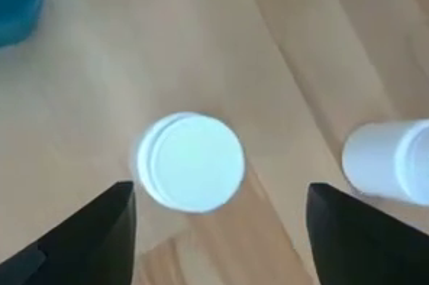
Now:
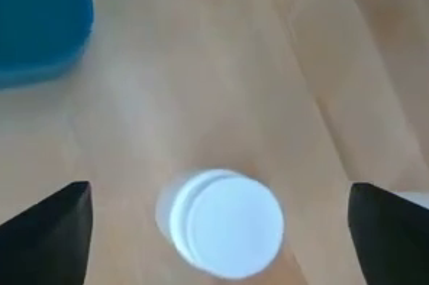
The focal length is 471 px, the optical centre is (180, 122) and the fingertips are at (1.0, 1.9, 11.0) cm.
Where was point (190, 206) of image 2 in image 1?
[153, 149]
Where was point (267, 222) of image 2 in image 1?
[227, 155]
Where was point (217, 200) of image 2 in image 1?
[178, 140]
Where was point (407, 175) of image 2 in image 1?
[370, 107]
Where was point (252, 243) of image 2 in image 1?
[216, 176]
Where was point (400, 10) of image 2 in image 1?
out of view
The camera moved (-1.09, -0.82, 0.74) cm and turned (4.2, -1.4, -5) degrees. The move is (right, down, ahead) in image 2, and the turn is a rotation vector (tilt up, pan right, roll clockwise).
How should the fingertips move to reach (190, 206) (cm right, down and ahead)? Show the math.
Same point in image 1: (153, 149)
Lens distortion: small
With the camera's turn undone = (153, 149) rotated by (-4.2, 1.4, 5) degrees = (161, 182)
Parallax in x = 161 − 190 = -29 px
Pixels from centre = 161 − 180 = -19 px
Depth = (focal length × move right − pixels from centre × move ahead) ÷ parallax = (471 × (-1.09) − (-19) × 0.74) ÷ (-29) = (-513.39 − (-14.06)) ÷ (-29) = -499.33 ÷ (-29) = 17.2 cm
Right of the camera = (x − centre x) × depth ÷ focal length = (190 − 180) × 17.2 ÷ 471 = 0.4 cm
Down from the camera = (y − centre y) × depth ÷ focal length = (206 − 122) × 17.2 ÷ 471 = 3.1 cm
Offset = (right, down, depth) − fingertips = (0.4, 3.1, 17.2) − (1.0, 1.9, 11.0) = (-0.6, 1.2, 6.2) cm
Between the fingers? no
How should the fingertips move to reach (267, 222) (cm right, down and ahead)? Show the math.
Same point in image 1: (227, 155)
Lens distortion: small
With the camera's turn undone = (227, 155) rotated by (-4.2, 1.4, 5) degrees = (234, 195)
Parallax in x = 234 − 267 = -33 px
Pixels from centre = 234 − 180 = 54 px
Depth = (focal length × move right − pixels from centre × move ahead) ÷ parallax = (471 × (-1.09) − 54 × 0.74) ÷ (-33) = (-513.39 − 39.96) ÷ (-33) = -553.35 ÷ (-33) = 16.8 cm
Right of the camera = (x − centre x) × depth ÷ focal length = (267 − 180) × 16.8 ÷ 471 = 3.1 cm
Down from the camera = (y − centre y) × depth ÷ focal length = (222 − 122) × 16.8 ÷ 471 = 3.6 cm
Offset = (right, down, depth) − fingertips = (3.1, 3.6, 16.8) − (1.0, 1.9, 11.0) = (2.1, 1.7, 5.8) cm
Between the fingers? no
